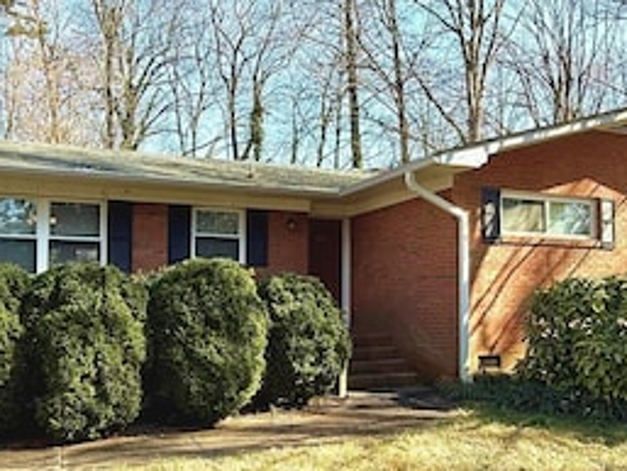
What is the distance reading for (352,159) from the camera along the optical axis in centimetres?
2363

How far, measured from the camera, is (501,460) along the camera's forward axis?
6.11 meters

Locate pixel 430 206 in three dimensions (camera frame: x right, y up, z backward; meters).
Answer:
(1.75, 0.42, -11.01)

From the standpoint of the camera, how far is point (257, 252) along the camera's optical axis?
38.8ft

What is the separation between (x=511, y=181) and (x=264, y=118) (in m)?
15.5

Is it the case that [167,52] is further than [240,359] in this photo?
Yes

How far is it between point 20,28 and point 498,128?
1585 centimetres

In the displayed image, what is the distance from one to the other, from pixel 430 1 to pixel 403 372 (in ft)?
44.1

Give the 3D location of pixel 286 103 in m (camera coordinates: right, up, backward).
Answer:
(-1.00, 4.54, -25.33)

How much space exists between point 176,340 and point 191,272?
2.55 ft

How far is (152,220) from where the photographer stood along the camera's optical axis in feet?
36.6

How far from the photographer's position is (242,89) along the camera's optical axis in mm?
25650

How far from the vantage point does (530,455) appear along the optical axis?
6299 millimetres

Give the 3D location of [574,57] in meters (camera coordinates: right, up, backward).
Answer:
(8.06, 5.48, -23.13)

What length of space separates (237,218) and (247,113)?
14569 mm

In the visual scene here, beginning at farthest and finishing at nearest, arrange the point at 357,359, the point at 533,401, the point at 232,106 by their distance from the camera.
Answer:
1. the point at 232,106
2. the point at 357,359
3. the point at 533,401

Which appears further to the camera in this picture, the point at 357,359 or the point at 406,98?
the point at 406,98

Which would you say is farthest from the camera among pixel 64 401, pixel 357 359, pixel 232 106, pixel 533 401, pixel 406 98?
pixel 232 106

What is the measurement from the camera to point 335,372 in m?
8.60

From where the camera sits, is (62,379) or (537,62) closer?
(62,379)

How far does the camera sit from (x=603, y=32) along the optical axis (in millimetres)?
23206

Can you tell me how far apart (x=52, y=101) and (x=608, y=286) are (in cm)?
2006

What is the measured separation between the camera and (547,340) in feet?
30.3
